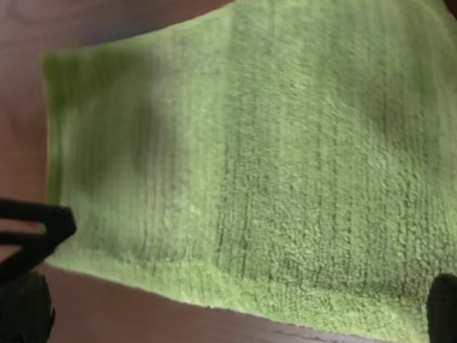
the cloth at (276, 169) less than 20 cm from the end effector fingertips Answer: Yes
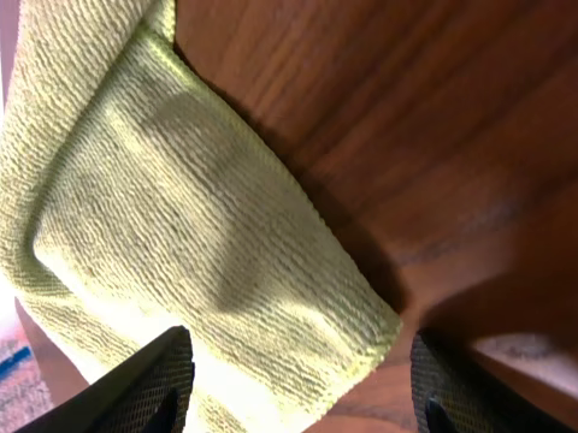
the cloth at (163, 233) less than 10 cm from the end effector fingertips Answer: Yes
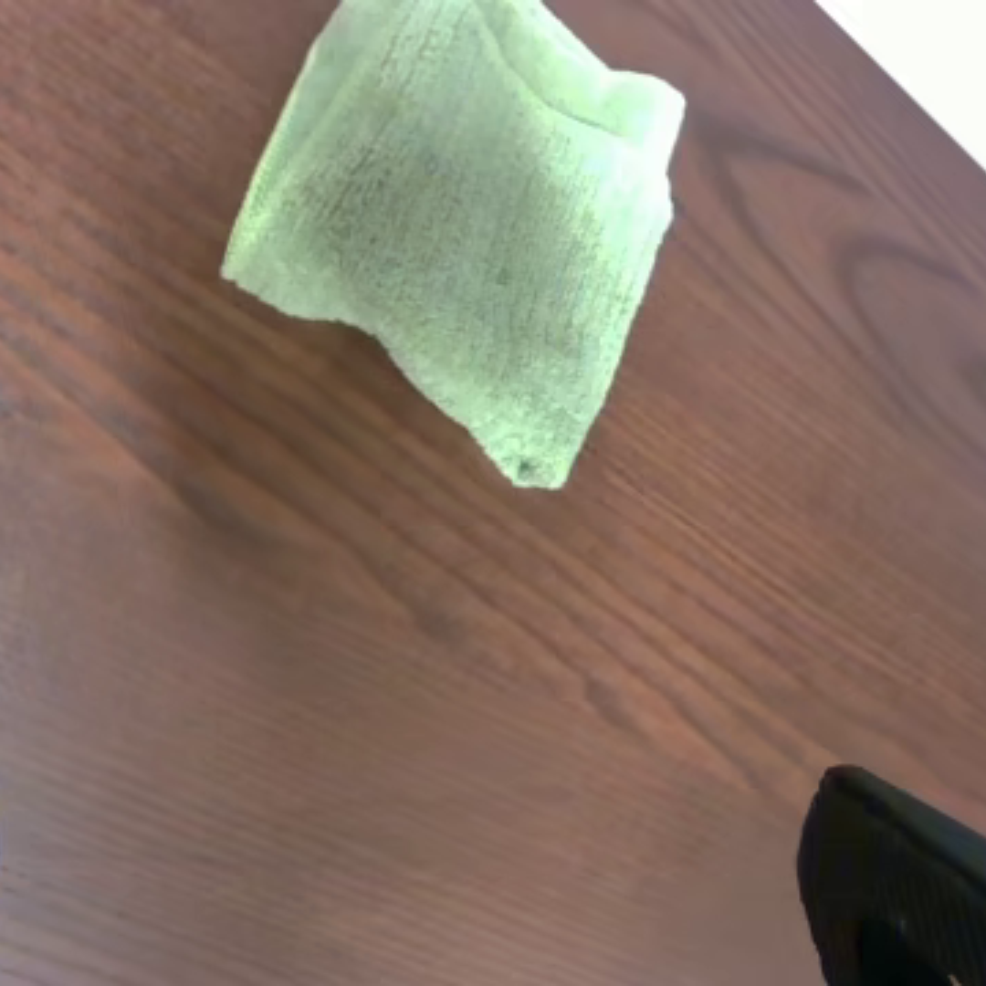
the cloth at (456, 215) less than 50 cm from the end effector fingertips Answer: Yes
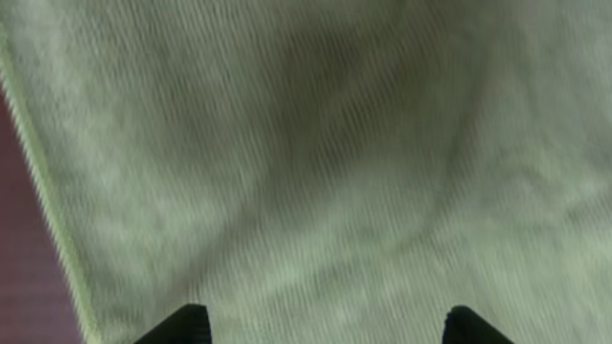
the cloth at (375, 123) less than 12 cm from the end effector fingertips Answer: Yes
